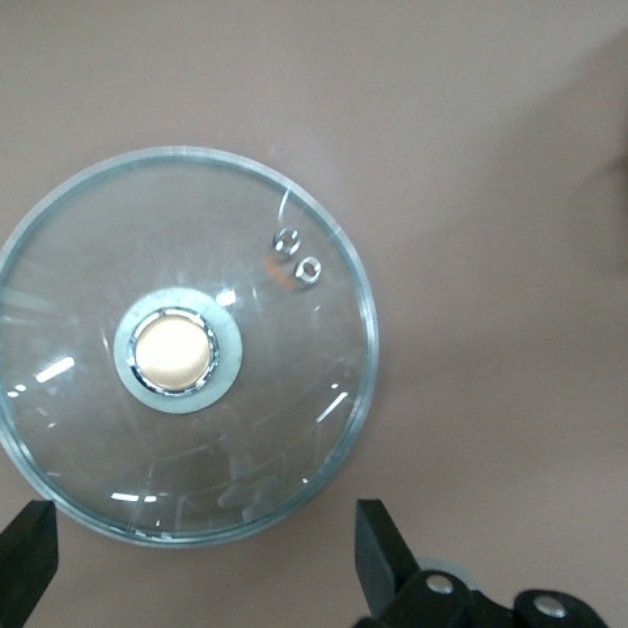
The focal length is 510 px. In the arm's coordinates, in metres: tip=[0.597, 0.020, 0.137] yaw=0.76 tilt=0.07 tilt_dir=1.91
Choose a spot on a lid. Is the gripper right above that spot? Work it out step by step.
Lid: at (178, 339)
Going straight down, the gripper lands at: (216, 414)
Offset right in the image: about -0.018 m
Offset up in the image: about 0.050 m
Image right, in the arm's axes = (cos(yaw), sin(yaw)) = (cos(0.76), sin(0.76)) = (0.725, 0.689)
Image up, in the arm's axes = (-sin(yaw), cos(yaw)) = (-0.689, 0.725)
Move = offset right * image right + offset up * image up = -0.018 * (0.725, 0.689) + 0.050 * (-0.689, 0.725) = (-0.048, 0.024) m
Goal = tip + move = (0.597, 0.020) + (-0.048, 0.024) = (0.549, 0.044) m
Distance to move = sqrt((-0.048)^2 + 0.024^2) = 0.054 m
Lined up (within 0.02 m)? 0.054 >= 0.02, so no
